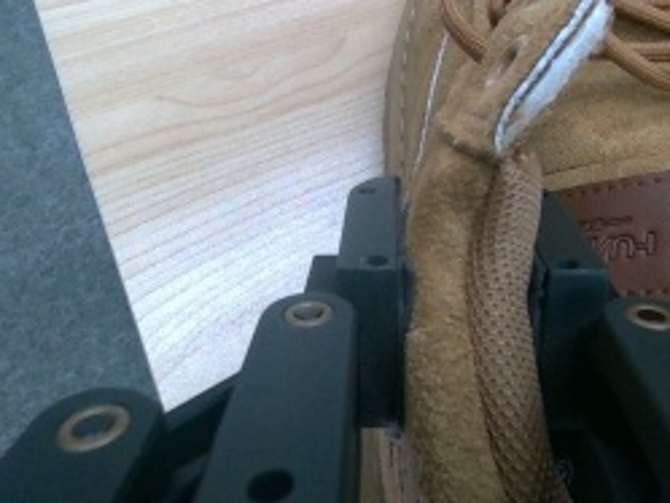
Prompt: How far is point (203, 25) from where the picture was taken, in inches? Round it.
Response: Somewhere near 9 inches.

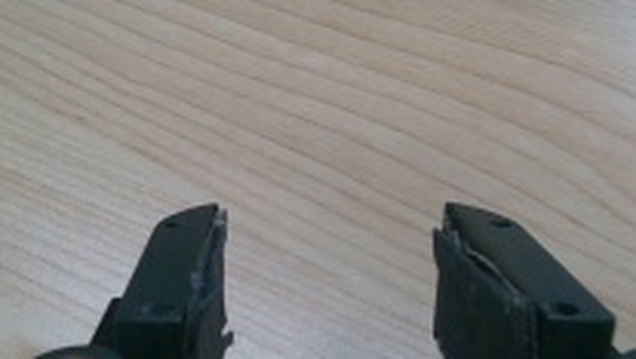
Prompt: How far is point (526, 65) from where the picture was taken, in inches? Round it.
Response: Somewhere near 7 inches.

